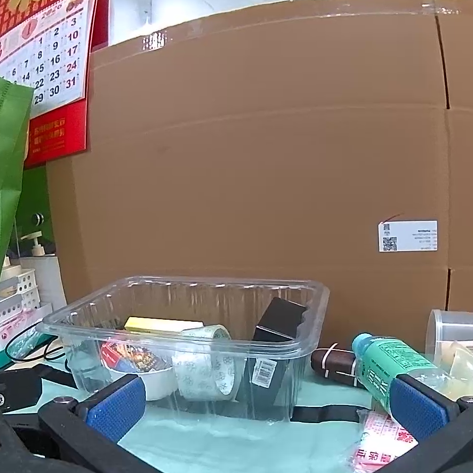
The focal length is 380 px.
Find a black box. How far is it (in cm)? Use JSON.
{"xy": [277, 320], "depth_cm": 41.5}
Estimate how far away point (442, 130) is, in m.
0.420
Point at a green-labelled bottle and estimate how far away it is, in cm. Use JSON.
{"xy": [393, 363], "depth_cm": 34.0}
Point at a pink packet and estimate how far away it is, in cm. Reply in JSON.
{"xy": [380, 439], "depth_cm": 30.6}
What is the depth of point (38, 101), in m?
0.553
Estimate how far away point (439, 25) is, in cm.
37.2
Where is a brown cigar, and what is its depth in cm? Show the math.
Position in the image: (333, 363)
Endpoints: (332, 380), (341, 349)
Size in pixels = √((341 - 332)² + (380 - 349)²) = 32 px
Actual size ≈ 4.1 cm
Distance = focal length · actual size / size in pixels = 380 · 4.1 / 32 = 48.7 cm
